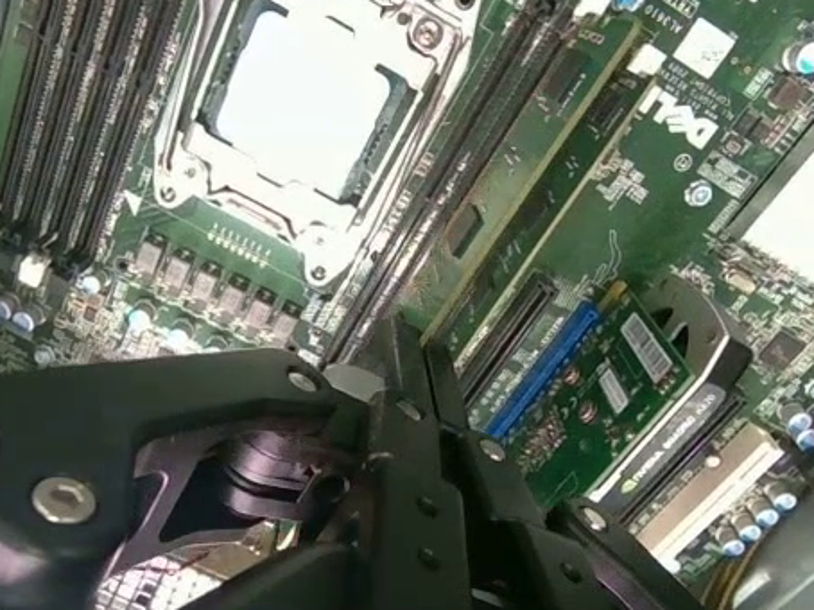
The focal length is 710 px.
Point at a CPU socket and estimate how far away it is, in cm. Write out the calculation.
Position in the image: (314, 87)
Endpoints: (194, 36), (426, 148)
Span in the image = √((426 − 194)² + (148 − 36)²) = 258 px
Actual span ≈ 7.6 cm
Distance = focal length × actual span / span in the image = 710 × 7.6 / 258 = 20.9 cm
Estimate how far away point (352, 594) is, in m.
0.082
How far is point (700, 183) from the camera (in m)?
0.219
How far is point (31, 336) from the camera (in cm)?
26.8
